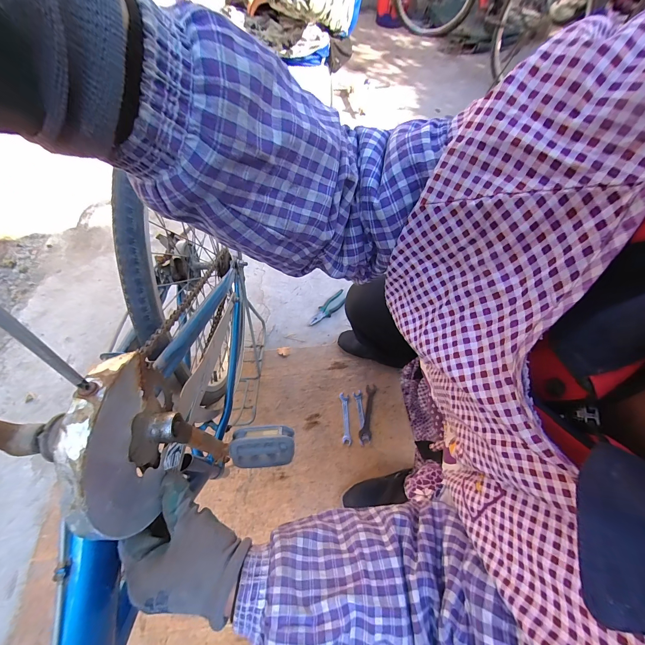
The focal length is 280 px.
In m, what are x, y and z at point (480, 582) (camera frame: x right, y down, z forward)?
(0.123, 0.203, 0.219)

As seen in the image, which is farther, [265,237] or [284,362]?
[284,362]

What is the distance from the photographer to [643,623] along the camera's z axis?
11.2cm

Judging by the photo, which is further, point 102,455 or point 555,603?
point 102,455

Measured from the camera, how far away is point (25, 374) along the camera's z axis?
2.946 ft

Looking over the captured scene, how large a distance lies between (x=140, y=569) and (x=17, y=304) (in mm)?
1285

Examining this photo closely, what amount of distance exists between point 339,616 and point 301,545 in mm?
59

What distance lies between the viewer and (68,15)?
9.2 cm

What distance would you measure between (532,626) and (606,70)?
30.8cm

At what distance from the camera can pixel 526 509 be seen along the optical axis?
0.20 m

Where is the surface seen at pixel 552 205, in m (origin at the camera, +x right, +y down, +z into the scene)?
(0.124, -0.063, 0.151)

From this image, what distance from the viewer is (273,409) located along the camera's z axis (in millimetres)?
844

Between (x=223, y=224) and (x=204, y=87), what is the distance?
0.224 ft

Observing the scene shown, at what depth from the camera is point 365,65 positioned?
2.12 metres

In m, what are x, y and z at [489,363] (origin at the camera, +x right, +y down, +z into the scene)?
(0.102, 0.025, 0.171)

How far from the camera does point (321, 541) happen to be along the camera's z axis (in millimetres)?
279

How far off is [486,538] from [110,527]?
296mm

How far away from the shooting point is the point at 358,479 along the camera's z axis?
0.76 m

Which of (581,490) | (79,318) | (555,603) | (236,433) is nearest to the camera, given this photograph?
(581,490)

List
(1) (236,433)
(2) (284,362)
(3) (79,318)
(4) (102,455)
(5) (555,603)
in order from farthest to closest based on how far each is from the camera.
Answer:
(3) (79,318) → (2) (284,362) → (1) (236,433) → (4) (102,455) → (5) (555,603)

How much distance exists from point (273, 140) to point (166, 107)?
0.05m

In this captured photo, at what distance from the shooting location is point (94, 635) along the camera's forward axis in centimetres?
23.4
